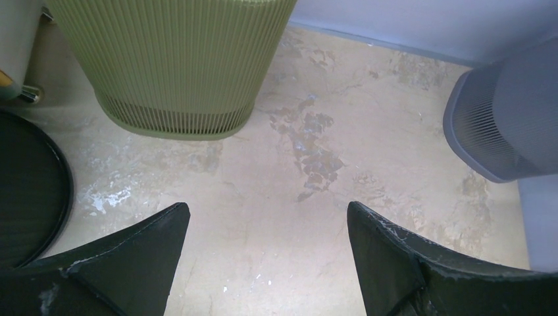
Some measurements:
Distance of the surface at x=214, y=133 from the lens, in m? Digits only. 0.451
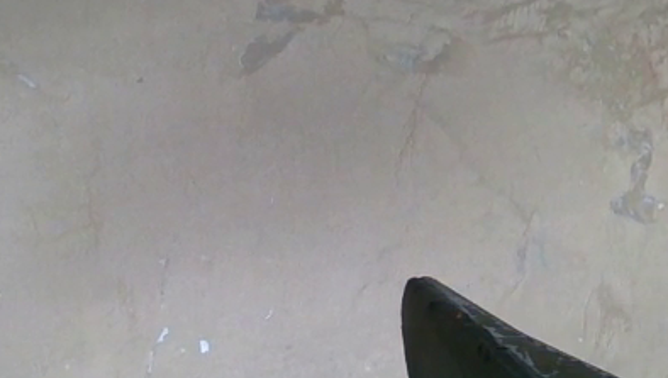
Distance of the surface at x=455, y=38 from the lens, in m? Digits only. 0.415
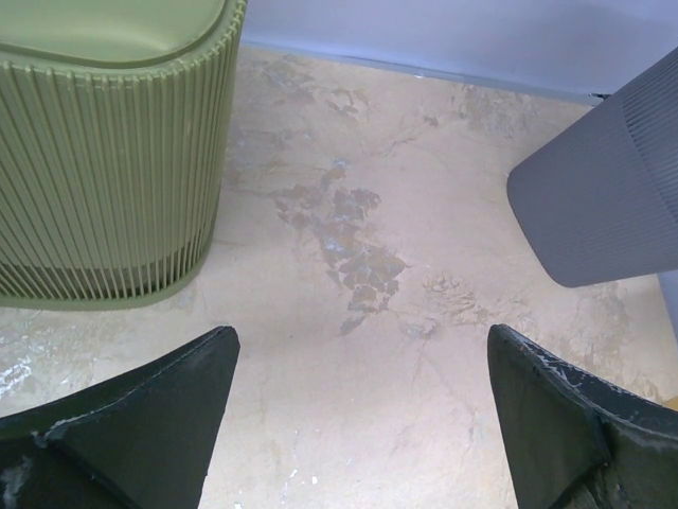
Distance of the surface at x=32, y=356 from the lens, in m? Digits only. 0.386
